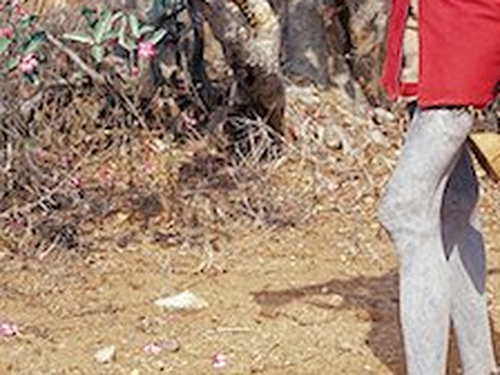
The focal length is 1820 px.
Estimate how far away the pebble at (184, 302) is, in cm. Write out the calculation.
Edges: (155, 301), (206, 301)
Physical size ≈ 14.3 cm
Size in pixels = 206 - 155 = 51 px
Distance from the camera = focal length · physical size / size in pixels = 1820 · 14.3 / 51 = 510.3 cm
